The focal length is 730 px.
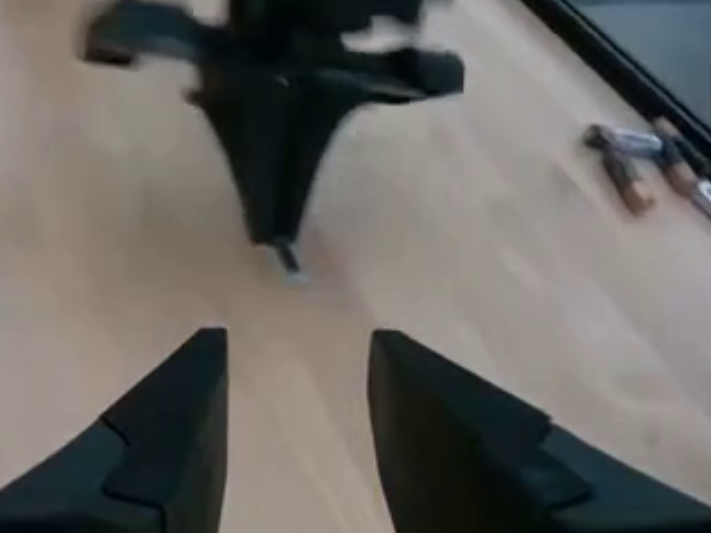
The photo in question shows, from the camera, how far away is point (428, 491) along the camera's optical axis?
8.6 cm

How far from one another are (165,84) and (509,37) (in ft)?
0.97

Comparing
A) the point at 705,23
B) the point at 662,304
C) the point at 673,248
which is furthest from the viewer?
the point at 705,23

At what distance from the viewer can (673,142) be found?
1.748 feet

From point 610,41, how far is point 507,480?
0.59 m

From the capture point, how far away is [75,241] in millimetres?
328

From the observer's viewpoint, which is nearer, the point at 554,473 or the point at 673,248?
the point at 554,473

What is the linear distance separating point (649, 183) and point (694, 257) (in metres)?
0.06

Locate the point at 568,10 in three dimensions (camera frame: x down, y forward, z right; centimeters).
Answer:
(-20.7, 61.0, 16.8)

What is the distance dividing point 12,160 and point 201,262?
0.11 meters

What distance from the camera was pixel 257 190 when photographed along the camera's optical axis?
32.4cm

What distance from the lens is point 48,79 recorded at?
1.284ft

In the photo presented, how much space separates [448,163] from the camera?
1.509ft

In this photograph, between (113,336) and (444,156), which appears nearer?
(113,336)

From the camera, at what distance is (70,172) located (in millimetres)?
353

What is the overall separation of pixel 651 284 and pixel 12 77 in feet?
1.25

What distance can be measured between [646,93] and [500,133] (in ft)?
0.46

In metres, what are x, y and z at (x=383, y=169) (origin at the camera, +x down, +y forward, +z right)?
(-0.057, 0.435, 0.015)

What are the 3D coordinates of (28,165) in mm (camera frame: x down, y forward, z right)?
(-51, 347, -166)

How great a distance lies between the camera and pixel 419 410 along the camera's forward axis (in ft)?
0.28

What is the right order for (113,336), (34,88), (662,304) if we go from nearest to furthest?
(113,336)
(34,88)
(662,304)

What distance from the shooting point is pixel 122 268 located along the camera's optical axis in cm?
32.8

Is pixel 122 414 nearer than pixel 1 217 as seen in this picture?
Yes
